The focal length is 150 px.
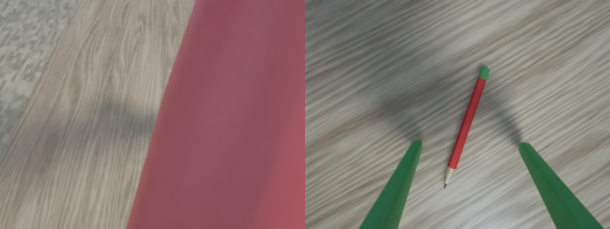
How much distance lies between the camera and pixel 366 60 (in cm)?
12.4

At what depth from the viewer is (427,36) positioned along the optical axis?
0.415 ft

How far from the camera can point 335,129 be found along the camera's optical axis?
120 mm

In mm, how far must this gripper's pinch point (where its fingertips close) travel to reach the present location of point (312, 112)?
127

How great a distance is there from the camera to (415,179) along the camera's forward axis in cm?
11.8

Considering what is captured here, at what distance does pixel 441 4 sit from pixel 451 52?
0.043m

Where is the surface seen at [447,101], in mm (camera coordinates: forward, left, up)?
(123, 8, 10)

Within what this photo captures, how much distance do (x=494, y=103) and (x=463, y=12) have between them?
8.1 cm

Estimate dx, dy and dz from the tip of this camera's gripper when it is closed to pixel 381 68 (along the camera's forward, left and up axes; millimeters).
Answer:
(9, 72, 61)

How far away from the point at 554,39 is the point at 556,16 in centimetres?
2.0

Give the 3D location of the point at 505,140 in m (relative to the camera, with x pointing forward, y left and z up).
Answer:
(0.122, -0.039, -0.021)

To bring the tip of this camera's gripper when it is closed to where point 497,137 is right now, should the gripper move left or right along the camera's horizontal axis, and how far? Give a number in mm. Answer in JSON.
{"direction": "right", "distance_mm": 22}

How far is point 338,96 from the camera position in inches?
4.79

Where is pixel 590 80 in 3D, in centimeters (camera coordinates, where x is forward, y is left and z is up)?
(12.6, -11.0, 2.8)

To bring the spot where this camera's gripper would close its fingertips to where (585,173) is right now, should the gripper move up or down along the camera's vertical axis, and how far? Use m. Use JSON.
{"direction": "down", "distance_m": 0.023}

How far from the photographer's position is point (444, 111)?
4.82 inches

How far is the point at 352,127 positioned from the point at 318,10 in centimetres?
10.2

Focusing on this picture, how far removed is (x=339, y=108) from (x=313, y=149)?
0.037m

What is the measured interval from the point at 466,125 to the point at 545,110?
6.6 cm

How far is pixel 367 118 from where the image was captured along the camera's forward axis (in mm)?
121

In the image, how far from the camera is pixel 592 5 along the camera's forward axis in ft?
0.430

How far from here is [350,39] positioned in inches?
4.93
